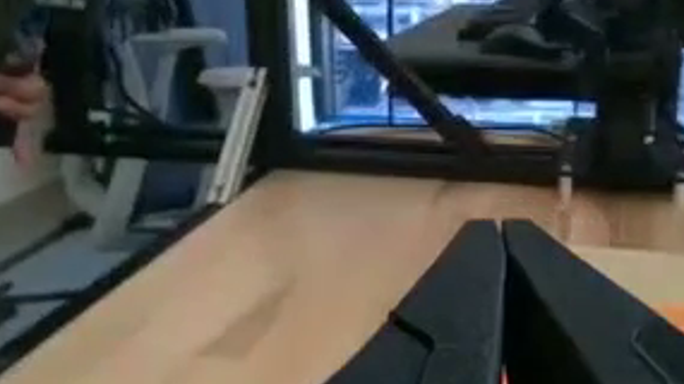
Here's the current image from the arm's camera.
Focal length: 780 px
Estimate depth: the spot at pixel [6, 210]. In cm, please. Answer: I'd say 311.7 centimeters.
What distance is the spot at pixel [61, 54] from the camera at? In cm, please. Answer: The depth is 89.0 centimeters.
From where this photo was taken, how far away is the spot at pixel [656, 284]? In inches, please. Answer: About 21.0 inches from the camera.
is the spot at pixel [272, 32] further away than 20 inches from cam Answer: yep
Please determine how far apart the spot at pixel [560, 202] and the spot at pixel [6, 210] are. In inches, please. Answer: roughly 110.6 inches
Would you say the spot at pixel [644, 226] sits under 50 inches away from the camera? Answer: yep
